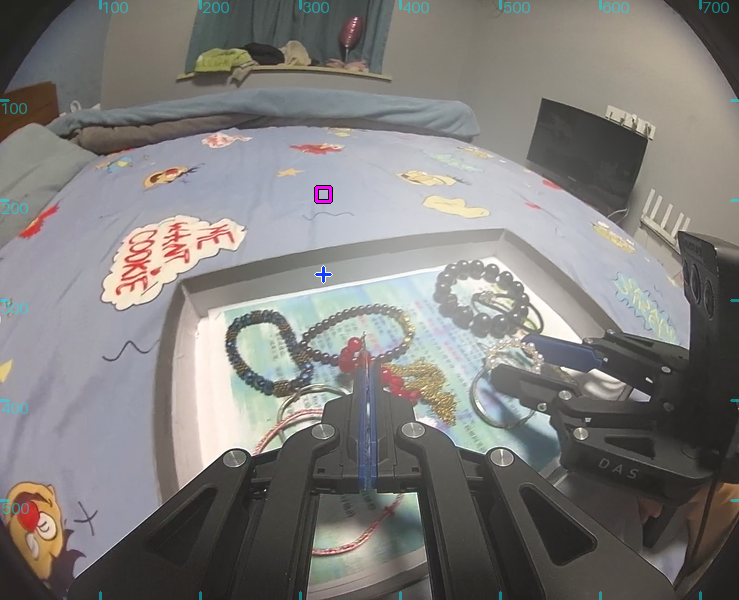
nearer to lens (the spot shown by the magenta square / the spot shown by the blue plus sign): the spot shown by the blue plus sign
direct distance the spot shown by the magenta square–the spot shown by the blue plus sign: 20.1cm
